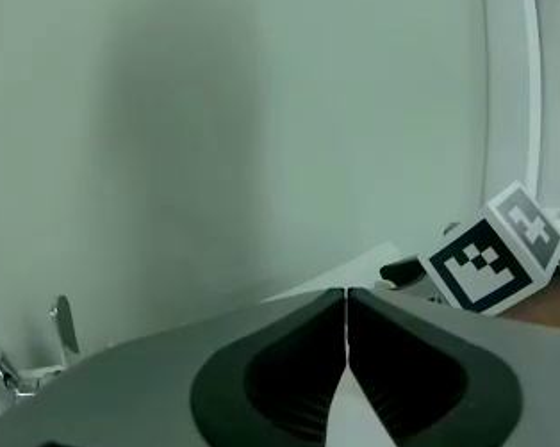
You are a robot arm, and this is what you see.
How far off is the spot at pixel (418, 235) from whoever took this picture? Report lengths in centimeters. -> 69.8
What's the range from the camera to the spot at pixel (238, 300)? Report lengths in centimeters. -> 48.2
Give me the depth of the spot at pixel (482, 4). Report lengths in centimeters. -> 59.9
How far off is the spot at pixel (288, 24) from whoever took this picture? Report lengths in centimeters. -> 37.3
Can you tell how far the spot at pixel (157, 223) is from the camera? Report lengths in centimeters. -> 38.8
